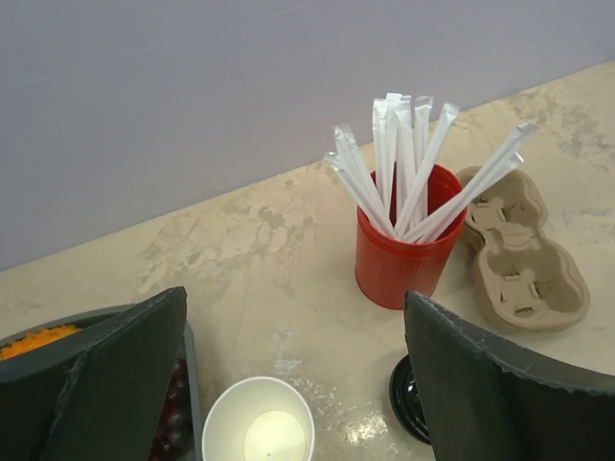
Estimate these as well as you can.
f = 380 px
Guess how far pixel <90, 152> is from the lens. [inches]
18.0
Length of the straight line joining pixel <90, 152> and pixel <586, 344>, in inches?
24.7
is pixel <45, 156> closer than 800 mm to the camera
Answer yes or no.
Yes.
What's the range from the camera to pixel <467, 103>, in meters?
0.643
